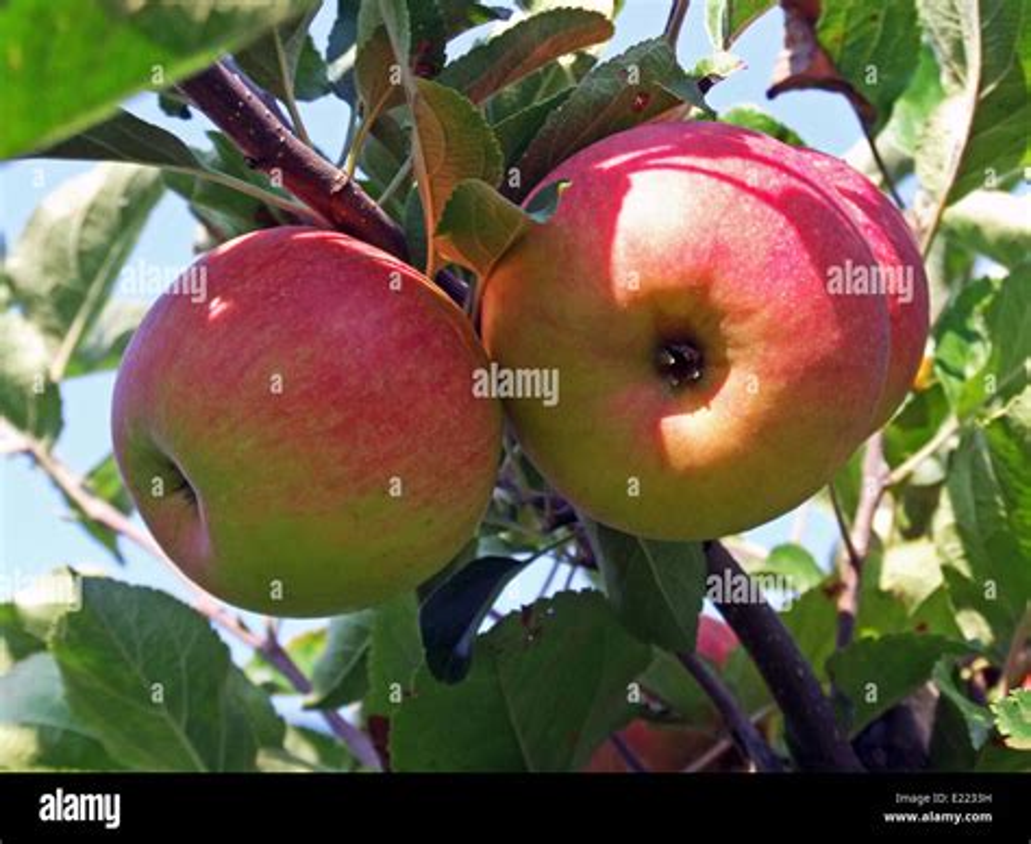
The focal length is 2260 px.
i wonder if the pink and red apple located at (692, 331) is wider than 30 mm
yes
